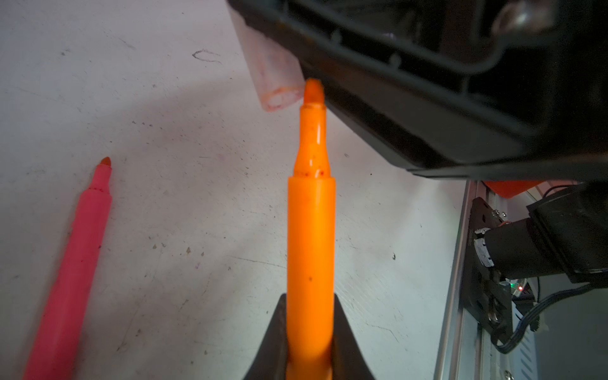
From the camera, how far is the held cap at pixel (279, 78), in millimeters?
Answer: 64 mm
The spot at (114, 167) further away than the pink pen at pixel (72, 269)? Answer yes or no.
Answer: Yes
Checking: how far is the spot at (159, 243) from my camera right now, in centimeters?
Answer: 14.2 cm
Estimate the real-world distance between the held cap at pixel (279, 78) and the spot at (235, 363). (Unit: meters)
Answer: 0.155 m
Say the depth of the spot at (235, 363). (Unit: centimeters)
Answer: 13.3 cm
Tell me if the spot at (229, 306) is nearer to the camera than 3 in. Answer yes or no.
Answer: No
